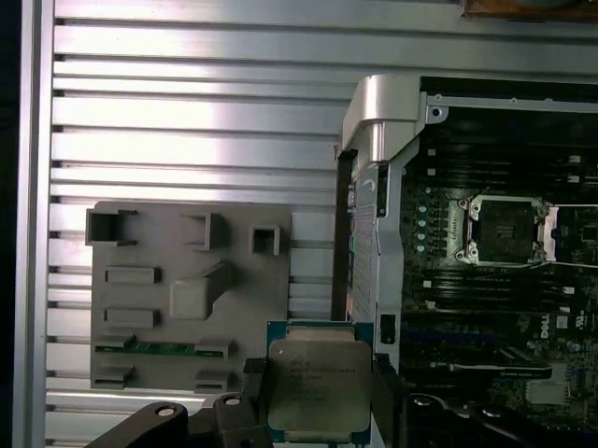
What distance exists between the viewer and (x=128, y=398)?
1.372 ft

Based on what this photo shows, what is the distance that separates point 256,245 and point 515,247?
27.4 cm

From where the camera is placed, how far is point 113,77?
41.4 centimetres

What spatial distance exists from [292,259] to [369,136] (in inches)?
7.57

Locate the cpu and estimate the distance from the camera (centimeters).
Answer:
(320, 386), 15.1 centimeters

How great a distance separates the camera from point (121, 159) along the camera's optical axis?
41.5 cm

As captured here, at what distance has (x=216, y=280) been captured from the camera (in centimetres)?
32.4

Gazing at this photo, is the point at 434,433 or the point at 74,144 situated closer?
the point at 434,433

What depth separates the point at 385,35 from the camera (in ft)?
1.348

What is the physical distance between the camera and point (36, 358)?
0.418m

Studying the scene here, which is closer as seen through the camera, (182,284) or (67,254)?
(182,284)

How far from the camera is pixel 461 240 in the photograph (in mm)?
391

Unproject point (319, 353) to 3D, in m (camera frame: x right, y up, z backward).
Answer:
(0.009, -0.051, -0.151)

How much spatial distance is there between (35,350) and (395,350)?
40.7 centimetres

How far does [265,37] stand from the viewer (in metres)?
0.412

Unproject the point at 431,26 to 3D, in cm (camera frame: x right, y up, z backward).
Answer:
(15.0, 22.5, -41.0)

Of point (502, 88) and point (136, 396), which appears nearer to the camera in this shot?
point (502, 88)

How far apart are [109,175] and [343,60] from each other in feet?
0.958
